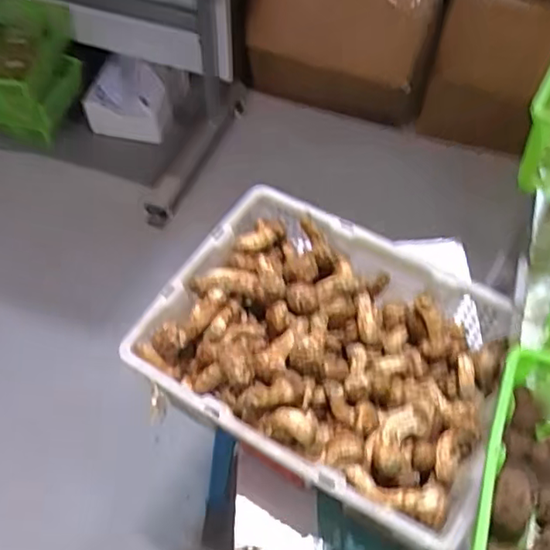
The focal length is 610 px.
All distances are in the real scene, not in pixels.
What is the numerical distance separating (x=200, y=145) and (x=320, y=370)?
1351 mm

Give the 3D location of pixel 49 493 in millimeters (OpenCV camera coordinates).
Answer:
(-522, 508, 1390)

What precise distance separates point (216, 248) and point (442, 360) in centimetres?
37.6

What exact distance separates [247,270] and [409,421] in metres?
0.327

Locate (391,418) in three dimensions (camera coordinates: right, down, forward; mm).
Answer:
(153, 189, 797)

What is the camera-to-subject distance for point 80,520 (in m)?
1.368

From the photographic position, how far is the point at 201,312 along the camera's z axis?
2.825ft

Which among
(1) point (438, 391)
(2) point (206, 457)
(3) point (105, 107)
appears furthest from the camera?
(3) point (105, 107)

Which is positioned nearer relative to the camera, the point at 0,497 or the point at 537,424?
the point at 537,424

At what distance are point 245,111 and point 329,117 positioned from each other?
0.296 metres

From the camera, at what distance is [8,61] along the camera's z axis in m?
1.727

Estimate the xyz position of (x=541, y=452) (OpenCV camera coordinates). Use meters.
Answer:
(0.244, 0.162, 0.554)

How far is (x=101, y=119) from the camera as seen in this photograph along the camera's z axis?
2.050 m

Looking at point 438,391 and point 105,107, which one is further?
point 105,107

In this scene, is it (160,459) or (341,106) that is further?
(341,106)

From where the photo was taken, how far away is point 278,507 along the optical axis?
2.862ft

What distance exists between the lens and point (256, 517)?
0.898m

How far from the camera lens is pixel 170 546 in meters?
1.239

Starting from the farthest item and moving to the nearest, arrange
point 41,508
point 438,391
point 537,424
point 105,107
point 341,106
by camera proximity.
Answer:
point 341,106 → point 105,107 → point 41,508 → point 438,391 → point 537,424

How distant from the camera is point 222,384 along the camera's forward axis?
82.0 cm

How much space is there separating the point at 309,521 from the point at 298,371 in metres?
0.228

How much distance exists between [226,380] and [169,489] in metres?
0.584

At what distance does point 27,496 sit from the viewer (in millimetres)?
1403
